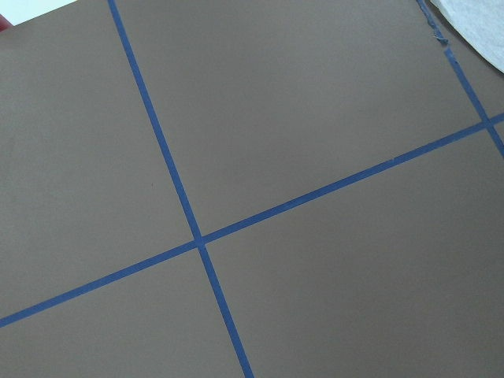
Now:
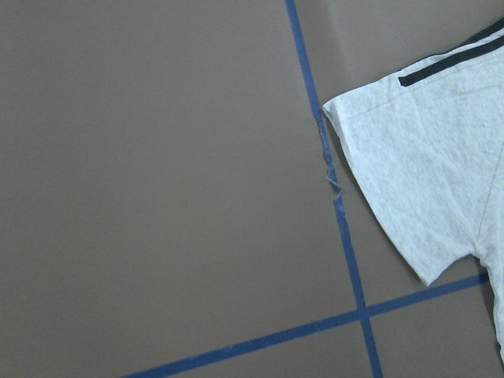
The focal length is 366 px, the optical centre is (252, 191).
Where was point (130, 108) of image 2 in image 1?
[284, 25]
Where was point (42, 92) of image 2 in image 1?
[229, 30]
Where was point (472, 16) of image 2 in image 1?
out of view
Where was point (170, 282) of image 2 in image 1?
[340, 127]
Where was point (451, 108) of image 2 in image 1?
out of view
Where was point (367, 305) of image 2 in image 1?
[489, 117]
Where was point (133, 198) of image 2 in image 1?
[302, 80]
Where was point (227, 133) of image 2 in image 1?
[354, 24]
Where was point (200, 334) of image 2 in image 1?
[369, 155]
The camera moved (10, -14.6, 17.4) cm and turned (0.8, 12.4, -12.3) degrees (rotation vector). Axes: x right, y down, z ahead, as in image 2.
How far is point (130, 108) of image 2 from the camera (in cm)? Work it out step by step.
In image 1: (284, 25)
Lens distortion: small
With the camera's turn undone = (284, 25) rotated by (-0.8, -12.4, 12.3) degrees = (239, 34)
Shift in x = 239 - 130 = 109 px
Pixels from centre = 239 - 252 = -13 px
Depth = (focal length × move right - pixels from centre × move ahead) / shift = (366 × 10 - (-13) × 17.4) / 109 = (3660 - (-226.2)) / 109 = 3886.2 / 109 = 35.7 cm
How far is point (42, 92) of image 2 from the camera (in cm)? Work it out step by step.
In image 1: (229, 30)
Lens distortion: small
With the camera's turn undone = (229, 30) rotated by (-0.8, -12.4, 12.3) degrees = (184, 22)
Shift in x = 184 - 42 = 142 px
Pixels from centre = 184 - 252 = -68 px
Depth = (focal length × move right - pixels from centre × move ahead) / shift = (366 × 10 - (-68) × 17.4) / 142 = (3660 - (-1183.2)) / 142 = 4843.2 / 142 = 34.1 cm
